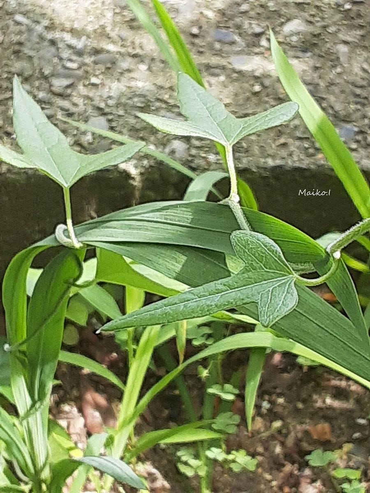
the grass blade at (x=253, y=381) observed depth (cm): 34.4
the grass blade at (x=253, y=381) grasp width (cm): 0.7
the green foliage at (x=215, y=116) overall length (cm): 4.8
